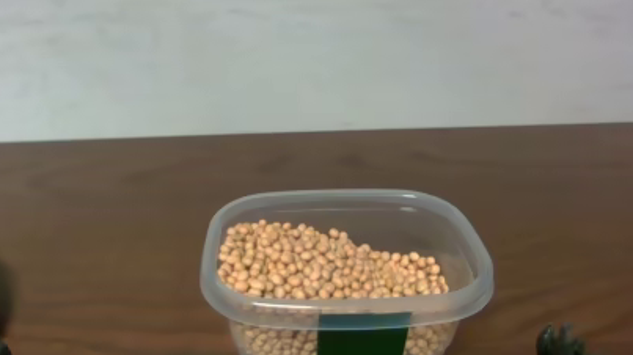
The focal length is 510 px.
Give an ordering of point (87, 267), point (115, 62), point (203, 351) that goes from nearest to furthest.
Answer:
point (203, 351) → point (87, 267) → point (115, 62)

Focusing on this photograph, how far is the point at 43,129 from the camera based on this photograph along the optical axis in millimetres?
577

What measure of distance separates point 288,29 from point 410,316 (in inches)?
15.31

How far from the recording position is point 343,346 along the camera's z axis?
0.858ft

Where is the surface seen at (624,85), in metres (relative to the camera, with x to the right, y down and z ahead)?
(0.352, -0.104, 0.628)

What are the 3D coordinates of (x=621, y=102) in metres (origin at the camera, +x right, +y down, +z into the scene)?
(0.355, -0.086, 0.639)

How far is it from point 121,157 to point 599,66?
0.548m

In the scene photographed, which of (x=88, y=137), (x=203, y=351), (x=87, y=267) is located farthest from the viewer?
(x=88, y=137)

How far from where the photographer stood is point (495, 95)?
61.7 centimetres

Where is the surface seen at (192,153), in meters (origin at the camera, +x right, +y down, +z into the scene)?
(-0.140, -0.027, 0.567)

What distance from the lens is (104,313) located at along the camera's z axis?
1.109 feet

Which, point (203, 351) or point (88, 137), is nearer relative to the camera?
point (203, 351)

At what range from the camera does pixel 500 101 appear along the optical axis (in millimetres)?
621

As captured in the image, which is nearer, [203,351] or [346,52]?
[203,351]

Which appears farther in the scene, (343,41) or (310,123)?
(310,123)

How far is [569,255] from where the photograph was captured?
1.349 ft

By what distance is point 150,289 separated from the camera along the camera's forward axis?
36.1 cm

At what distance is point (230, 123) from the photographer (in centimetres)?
59.9

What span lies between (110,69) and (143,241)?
23.5cm

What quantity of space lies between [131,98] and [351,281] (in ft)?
1.306

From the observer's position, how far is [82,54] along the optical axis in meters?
0.541

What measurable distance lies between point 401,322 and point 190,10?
414 millimetres

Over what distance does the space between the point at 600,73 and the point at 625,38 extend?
0.041 meters
